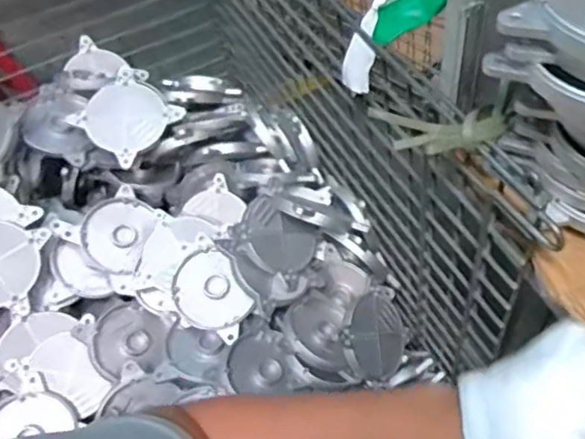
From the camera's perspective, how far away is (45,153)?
107.6cm

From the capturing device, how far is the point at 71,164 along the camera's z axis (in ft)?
3.565

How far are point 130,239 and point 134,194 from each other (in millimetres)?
86

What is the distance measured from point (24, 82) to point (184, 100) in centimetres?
38.6

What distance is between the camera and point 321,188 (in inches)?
42.62

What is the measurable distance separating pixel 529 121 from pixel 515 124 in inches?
0.56

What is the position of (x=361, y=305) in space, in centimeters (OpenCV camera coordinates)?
(11.3, 13.9, 93.6)

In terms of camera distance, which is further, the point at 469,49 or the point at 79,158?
the point at 79,158

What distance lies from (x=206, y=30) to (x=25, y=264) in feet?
2.120

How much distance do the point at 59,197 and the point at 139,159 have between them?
0.188 meters

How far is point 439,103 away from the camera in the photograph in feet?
1.834

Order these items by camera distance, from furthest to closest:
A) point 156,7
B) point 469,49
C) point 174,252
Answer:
point 156,7 > point 174,252 > point 469,49

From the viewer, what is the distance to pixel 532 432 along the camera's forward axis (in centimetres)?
33.1

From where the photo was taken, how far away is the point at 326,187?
1.083 meters

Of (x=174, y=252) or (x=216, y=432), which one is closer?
(x=216, y=432)

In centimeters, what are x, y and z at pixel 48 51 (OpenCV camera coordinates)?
(-49.5, -34.7, 125.1)

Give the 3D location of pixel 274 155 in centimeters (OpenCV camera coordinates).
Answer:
(-3.1, -12.1, 109.6)

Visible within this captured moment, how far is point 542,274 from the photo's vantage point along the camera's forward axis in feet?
1.691

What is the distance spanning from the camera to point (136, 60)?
4.285 feet

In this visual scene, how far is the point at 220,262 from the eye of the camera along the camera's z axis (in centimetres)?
99.9

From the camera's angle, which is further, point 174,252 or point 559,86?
point 174,252

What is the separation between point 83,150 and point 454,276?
2.360 ft

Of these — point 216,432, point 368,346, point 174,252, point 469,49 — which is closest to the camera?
point 216,432
